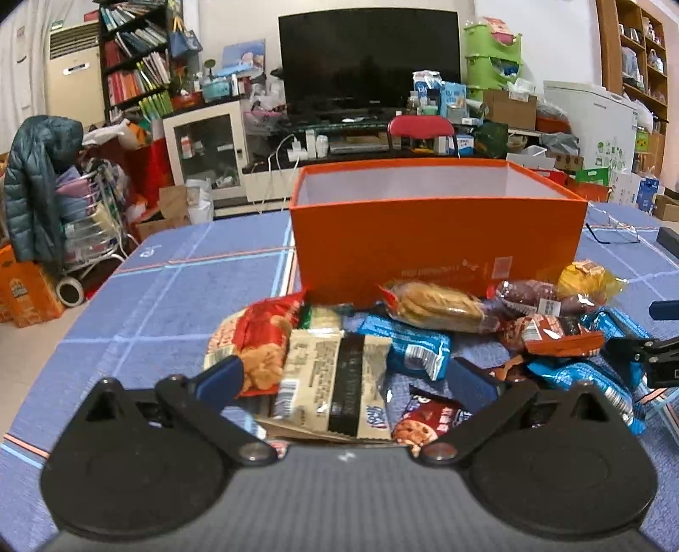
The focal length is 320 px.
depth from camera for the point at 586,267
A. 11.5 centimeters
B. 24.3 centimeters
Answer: B.
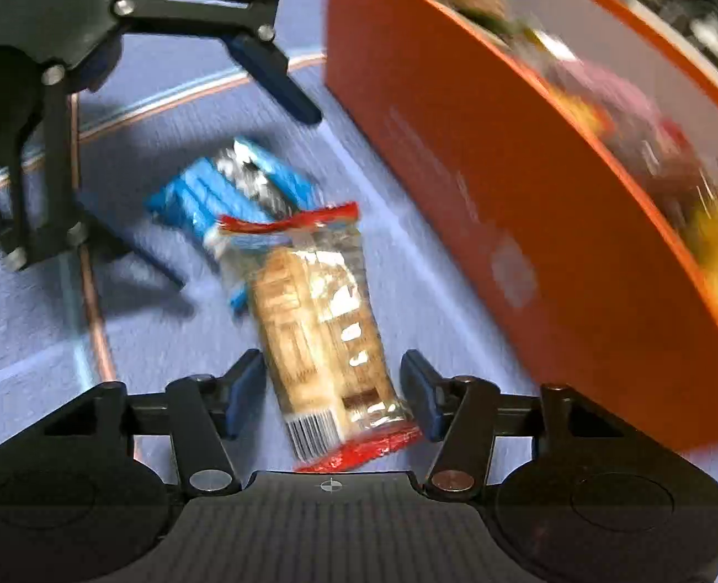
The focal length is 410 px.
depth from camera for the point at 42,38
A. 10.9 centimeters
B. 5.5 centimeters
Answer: A.
